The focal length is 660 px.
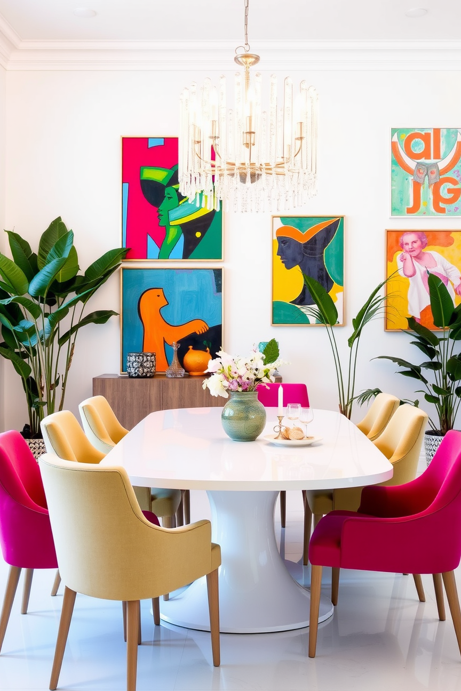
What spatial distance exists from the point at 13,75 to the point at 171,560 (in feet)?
15.1

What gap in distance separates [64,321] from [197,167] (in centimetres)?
260

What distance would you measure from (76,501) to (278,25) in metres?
4.12

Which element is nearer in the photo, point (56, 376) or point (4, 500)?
point (4, 500)

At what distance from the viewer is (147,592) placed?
2.12 m

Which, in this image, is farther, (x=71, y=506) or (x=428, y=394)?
(x=428, y=394)

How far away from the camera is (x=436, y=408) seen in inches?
213

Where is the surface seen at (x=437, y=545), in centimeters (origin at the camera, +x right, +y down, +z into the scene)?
(73, 70, 236)

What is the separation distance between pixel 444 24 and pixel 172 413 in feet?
11.7

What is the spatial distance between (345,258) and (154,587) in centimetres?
378

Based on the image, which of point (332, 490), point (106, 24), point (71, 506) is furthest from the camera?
point (106, 24)

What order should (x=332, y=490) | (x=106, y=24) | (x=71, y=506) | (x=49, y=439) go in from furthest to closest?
(x=106, y=24)
(x=332, y=490)
(x=49, y=439)
(x=71, y=506)

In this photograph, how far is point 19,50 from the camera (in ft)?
17.4

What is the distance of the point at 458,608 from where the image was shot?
95.4 inches

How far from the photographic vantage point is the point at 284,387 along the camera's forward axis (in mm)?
4164

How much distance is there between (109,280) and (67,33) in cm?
194

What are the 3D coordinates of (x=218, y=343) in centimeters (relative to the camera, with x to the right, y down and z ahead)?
(-10, -2, 540)

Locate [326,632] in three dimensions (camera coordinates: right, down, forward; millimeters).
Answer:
(386, 1158, 2709)

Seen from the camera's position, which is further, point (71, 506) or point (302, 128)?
point (302, 128)

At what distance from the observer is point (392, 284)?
5.39 m

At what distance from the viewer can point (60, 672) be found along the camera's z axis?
2.40 meters

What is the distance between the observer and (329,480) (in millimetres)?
2180

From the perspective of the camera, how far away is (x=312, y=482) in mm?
2181
